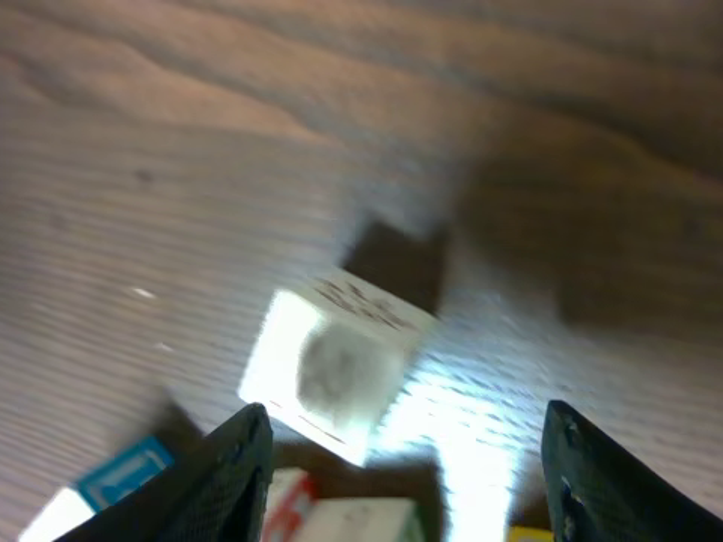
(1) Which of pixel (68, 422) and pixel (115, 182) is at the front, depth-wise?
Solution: Pixel (115, 182)
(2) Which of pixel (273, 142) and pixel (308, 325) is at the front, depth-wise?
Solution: Pixel (308, 325)
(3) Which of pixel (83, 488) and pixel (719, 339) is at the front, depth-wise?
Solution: Pixel (719, 339)
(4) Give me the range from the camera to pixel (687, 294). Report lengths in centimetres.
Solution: Approx. 10.5 cm
